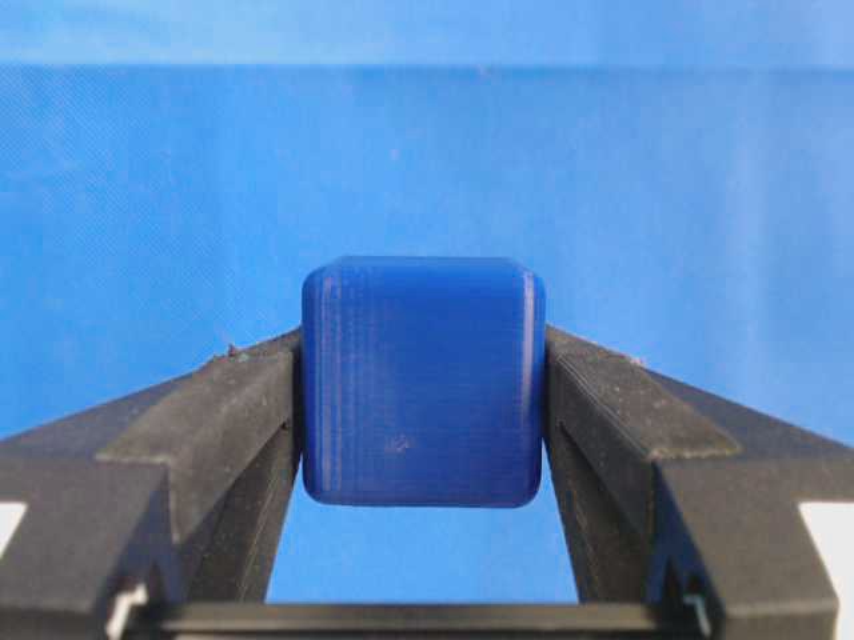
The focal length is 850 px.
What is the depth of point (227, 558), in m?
0.123
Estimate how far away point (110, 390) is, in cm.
28.1
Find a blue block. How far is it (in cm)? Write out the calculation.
Location: (424, 347)
Edges: (303, 382), (542, 382)
Apparent size = 542 - 303 = 239 px
Real size ~ 3.8 cm
Distance from the camera = focal length * real size / apparent size = 850 * 3.8 / 239 = 13.5 cm
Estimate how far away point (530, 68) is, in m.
0.277
